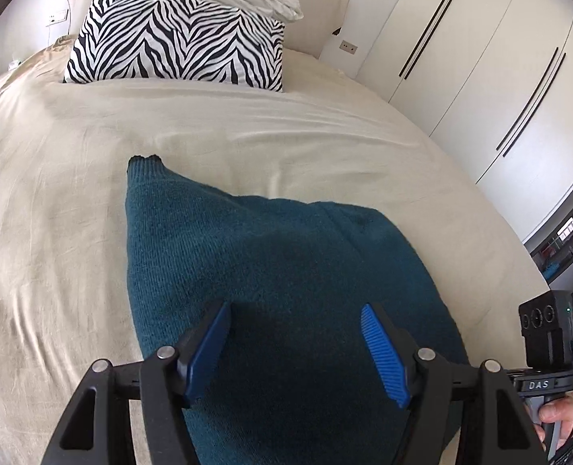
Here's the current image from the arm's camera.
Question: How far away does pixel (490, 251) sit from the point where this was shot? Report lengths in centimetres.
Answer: 38.9

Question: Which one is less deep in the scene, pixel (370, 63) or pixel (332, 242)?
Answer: pixel (332, 242)

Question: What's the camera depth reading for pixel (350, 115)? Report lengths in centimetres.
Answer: 59.1

